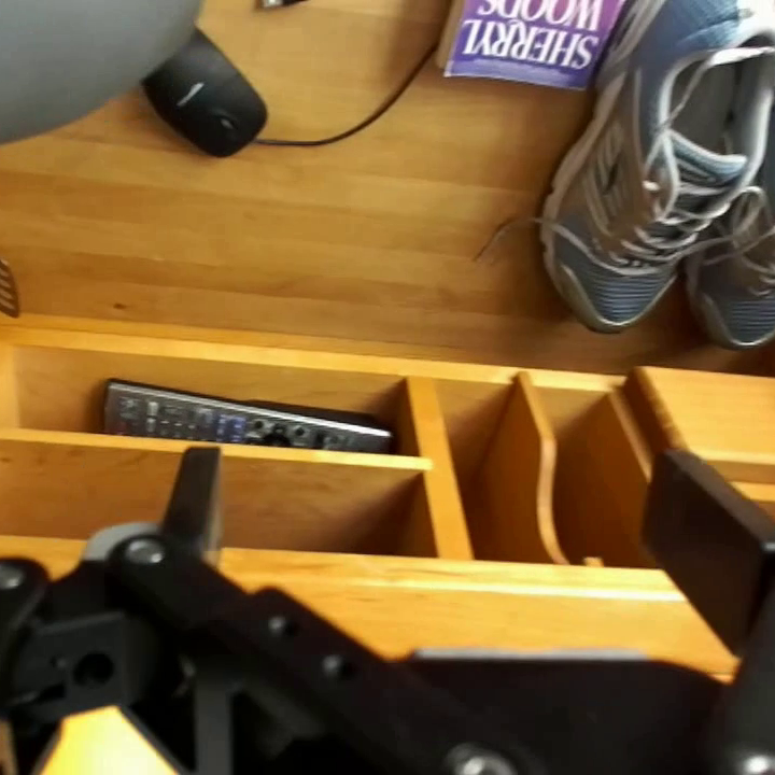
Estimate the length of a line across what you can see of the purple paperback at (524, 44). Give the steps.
Physical size: about 10.7 cm
Opposite edges: (445, 44), (606, 44)
Apparent size = 606 - 445 = 161 px
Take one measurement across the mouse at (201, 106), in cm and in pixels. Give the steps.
Physical size: about 5.7 cm
Opposite edges: (177, 130), (238, 71)
Apparent size = sqrt((238 - 177)^2 + (130 - 71)^2) = 85 px
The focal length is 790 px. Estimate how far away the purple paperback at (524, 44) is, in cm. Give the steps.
Depth = focal length * physical size / apparent size = 790 * 10.7 / 161 = 52.5 cm
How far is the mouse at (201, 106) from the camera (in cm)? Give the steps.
Depth = focal length * physical size / apparent size = 790 * 5.7 / 85 = 53.0 cm
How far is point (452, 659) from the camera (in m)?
0.10
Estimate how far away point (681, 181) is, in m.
0.50
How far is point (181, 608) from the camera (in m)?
0.10
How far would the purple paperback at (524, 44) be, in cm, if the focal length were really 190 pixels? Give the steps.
Depth = focal length * physical size / apparent size = 190 * 10.7 / 161 = 12.6 cm
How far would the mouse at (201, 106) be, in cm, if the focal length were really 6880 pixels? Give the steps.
Depth = focal length * physical size / apparent size = 6880 * 5.7 / 85 = 461.4 cm
